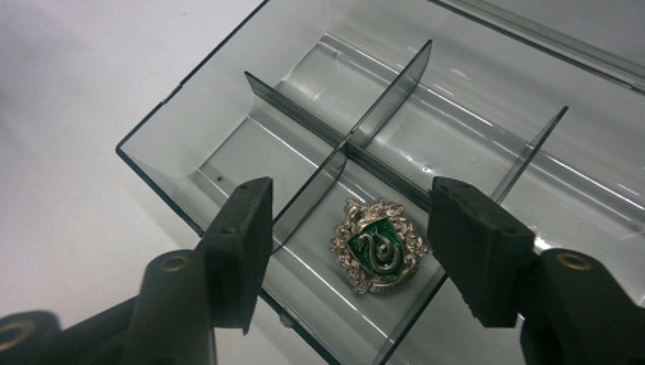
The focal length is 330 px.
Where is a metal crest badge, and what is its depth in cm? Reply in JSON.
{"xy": [379, 247], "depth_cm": 12.7}
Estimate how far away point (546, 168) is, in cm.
13.7
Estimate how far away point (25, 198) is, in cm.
17.8
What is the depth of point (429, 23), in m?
0.171
